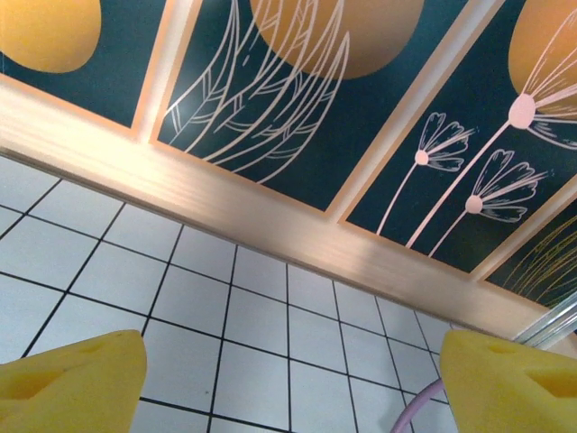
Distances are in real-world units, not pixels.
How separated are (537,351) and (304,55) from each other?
1.616ft

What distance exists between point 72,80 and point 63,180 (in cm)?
15.4

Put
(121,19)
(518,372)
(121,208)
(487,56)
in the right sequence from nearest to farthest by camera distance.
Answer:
(518,372), (121,19), (487,56), (121,208)

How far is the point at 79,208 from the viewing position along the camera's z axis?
1.737 feet

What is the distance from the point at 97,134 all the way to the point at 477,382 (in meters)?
0.601

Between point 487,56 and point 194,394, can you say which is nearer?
point 194,394

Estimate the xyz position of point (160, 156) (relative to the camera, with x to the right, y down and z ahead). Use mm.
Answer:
(-204, -100, 573)

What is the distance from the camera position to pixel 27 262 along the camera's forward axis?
42.7cm

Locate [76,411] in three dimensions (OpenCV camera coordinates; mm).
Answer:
(-39, 36, 65)

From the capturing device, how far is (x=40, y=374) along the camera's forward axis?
7.2 centimetres

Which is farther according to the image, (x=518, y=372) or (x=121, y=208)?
(x=121, y=208)

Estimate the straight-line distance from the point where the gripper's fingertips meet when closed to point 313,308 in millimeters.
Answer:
526

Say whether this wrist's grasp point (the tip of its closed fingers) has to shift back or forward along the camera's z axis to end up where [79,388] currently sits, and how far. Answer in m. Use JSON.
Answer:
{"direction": "back", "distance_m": 0.028}

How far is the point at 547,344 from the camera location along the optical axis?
0.821 meters

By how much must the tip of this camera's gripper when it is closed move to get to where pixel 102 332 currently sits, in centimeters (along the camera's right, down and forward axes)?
(-21.4, 9.7, 31.3)

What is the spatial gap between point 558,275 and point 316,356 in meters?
0.585

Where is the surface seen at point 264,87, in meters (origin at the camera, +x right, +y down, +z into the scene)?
(-0.033, -0.192, 0.520)

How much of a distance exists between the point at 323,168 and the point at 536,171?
371 millimetres

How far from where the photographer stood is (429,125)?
558 mm

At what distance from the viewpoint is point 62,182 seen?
1.811 ft

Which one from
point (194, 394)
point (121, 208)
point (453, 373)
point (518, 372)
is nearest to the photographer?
point (518, 372)

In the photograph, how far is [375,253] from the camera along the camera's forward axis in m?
0.697

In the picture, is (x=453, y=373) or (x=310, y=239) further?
(x=310, y=239)

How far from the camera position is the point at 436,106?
541mm

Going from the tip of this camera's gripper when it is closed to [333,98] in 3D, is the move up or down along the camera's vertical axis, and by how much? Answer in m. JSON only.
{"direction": "up", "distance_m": 0.213}

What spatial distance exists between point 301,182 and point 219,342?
28.7 centimetres

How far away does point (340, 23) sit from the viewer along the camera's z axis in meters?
0.474
